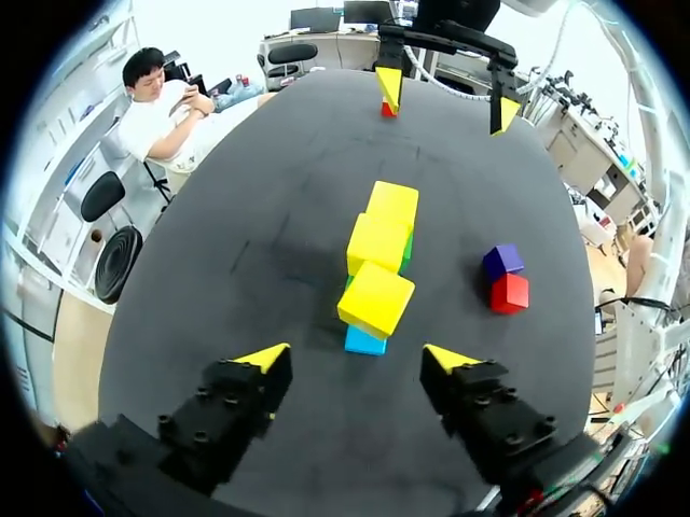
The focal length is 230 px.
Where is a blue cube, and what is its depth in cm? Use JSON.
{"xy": [358, 341], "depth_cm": 15.9}
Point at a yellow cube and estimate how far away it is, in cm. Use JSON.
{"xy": [372, 306], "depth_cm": 11.1}
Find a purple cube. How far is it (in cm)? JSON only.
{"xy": [501, 261], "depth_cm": 19.3}
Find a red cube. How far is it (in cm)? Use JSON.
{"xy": [511, 288], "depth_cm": 18.0}
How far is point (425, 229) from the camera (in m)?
0.241
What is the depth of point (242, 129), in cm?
33.6
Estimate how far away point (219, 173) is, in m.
0.279
